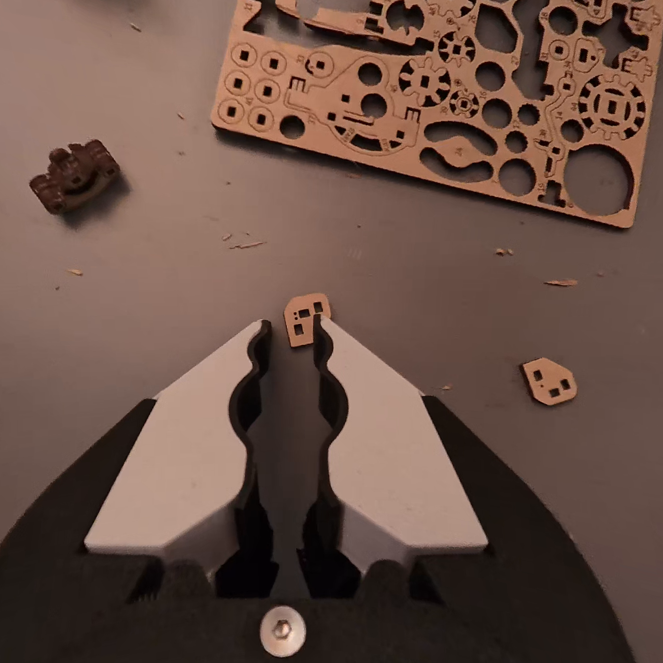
- straight-line distance the laser-cut wooden sheet near (460, 56) to pixel (106, 178): 6 inches.
- real distance pixel (113, 239) to the small dark subassembly near (74, 177): 1 inch.
- the laser-cut wooden sheet near (460, 56) depth estimate: 7 inches.
- Euclidean pixel (245, 188)–pixel (2, 32): 5 inches.
- depth reading for pixel (2, 32): 6 inches.
- camera proximity pixel (230, 174) vs the small dark subassembly near (74, 177): The small dark subassembly near (74, 177).
- 3D dist pixel (485, 126) to pixel (214, 605): 8 inches.
